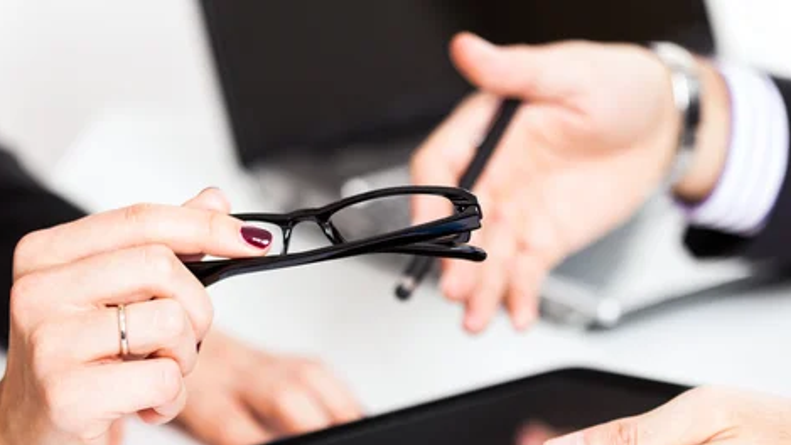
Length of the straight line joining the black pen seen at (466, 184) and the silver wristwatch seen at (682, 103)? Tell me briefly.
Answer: Looks like 149 millimeters.
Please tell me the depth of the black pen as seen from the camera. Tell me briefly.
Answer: Approximately 936 millimeters.
